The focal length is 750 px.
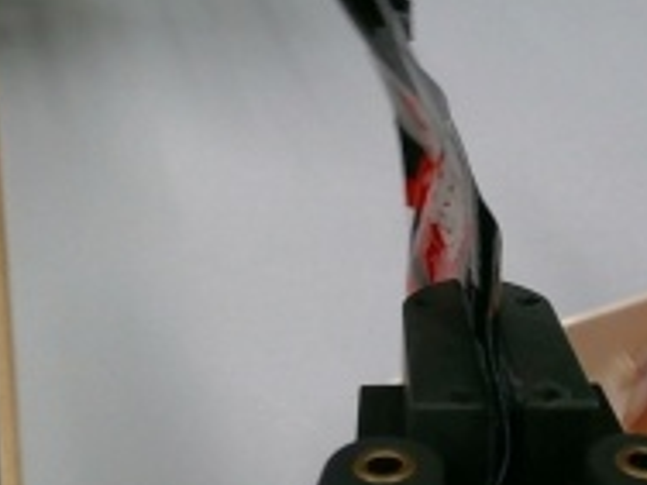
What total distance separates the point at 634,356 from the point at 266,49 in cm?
30.2

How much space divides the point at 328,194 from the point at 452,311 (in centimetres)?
28.8

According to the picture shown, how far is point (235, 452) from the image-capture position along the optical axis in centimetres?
30.6

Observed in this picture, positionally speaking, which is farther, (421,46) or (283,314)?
(421,46)

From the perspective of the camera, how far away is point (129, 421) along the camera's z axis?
32.2cm

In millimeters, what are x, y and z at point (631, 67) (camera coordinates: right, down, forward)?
(184, -105, 436)

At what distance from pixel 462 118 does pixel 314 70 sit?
9.8cm

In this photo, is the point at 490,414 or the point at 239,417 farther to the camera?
the point at 239,417

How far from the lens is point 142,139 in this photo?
1.433 ft

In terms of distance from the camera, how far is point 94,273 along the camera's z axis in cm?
37.7

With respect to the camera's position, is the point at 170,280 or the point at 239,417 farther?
the point at 170,280

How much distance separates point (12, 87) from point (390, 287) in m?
0.277

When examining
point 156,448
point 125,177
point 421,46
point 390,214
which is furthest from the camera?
point 421,46

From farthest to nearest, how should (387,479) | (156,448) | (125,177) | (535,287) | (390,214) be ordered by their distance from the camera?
(125,177) > (390,214) > (535,287) > (156,448) > (387,479)

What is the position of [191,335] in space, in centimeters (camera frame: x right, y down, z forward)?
(-5.9, 4.3, 34.7)

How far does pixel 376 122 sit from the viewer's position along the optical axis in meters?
0.426

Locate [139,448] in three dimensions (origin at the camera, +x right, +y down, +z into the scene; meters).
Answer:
(-0.075, 0.085, 0.313)

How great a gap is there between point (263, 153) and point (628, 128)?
20.2 centimetres

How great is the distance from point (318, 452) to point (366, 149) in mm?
178

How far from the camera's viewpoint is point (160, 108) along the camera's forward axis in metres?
0.453

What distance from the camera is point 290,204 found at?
39.3 cm

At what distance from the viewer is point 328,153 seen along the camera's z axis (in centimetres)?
41.4

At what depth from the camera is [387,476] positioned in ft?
0.224
